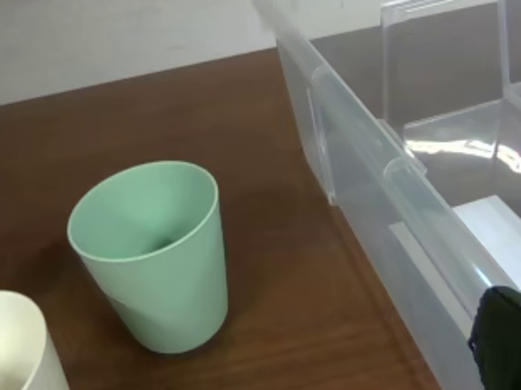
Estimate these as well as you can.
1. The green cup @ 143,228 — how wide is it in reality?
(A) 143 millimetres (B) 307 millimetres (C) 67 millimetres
C
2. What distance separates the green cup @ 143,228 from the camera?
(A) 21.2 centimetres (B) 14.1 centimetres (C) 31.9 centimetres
C
